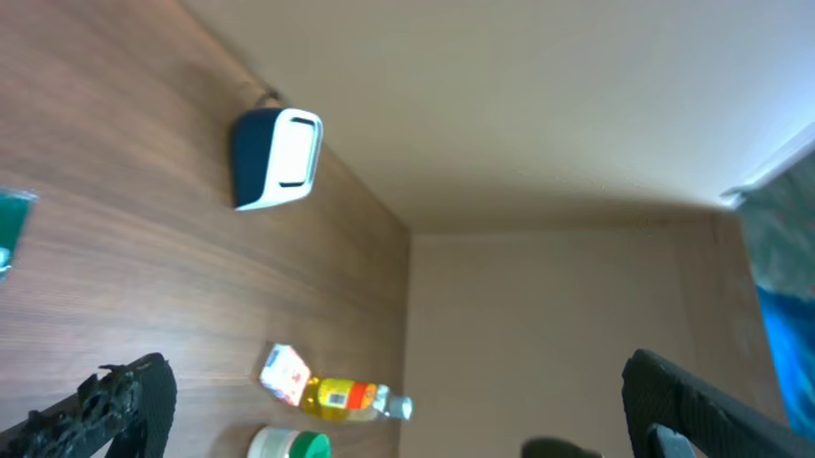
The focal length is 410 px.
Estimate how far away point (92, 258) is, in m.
0.34
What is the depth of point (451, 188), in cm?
85.2
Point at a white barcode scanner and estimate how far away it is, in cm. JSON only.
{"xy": [275, 132], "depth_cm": 45.3}
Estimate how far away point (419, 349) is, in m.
1.07
